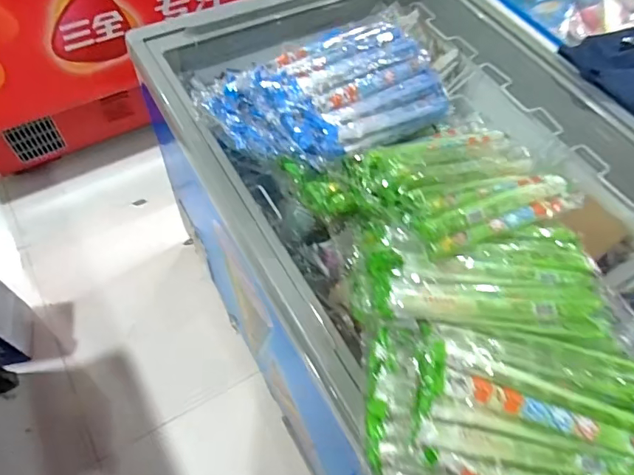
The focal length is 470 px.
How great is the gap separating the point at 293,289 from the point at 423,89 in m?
0.40

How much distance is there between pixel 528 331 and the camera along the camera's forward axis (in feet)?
1.91

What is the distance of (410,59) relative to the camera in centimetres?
79.7

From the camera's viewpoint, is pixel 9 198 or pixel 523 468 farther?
pixel 9 198

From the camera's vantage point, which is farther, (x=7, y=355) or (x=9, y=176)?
(x=9, y=176)

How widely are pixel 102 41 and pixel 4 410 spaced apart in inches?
44.21

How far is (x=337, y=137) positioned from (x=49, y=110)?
128.3 centimetres

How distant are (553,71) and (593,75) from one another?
7.8 centimetres

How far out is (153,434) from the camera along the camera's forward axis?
131.0cm

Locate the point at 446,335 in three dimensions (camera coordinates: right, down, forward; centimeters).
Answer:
(15.1, 11.5, 55.3)

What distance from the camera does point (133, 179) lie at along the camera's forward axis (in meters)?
1.80

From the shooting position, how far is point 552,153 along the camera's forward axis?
3.407 feet

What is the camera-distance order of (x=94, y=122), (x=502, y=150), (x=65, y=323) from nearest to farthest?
(x=502, y=150) → (x=65, y=323) → (x=94, y=122)

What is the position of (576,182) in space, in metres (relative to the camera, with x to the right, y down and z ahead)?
(0.544, -0.115, 1.013)

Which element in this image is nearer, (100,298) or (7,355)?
(7,355)

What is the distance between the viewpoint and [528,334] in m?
0.58

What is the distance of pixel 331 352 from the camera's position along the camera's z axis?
65.3 centimetres

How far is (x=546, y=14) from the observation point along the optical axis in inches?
50.21

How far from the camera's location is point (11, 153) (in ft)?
5.40

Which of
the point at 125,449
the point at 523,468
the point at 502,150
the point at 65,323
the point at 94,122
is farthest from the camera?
the point at 94,122

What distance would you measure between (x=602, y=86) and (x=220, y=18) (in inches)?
31.85

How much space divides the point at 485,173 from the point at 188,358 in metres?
1.06

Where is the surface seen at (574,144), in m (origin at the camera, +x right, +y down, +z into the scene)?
(0.539, -0.195, 1.010)
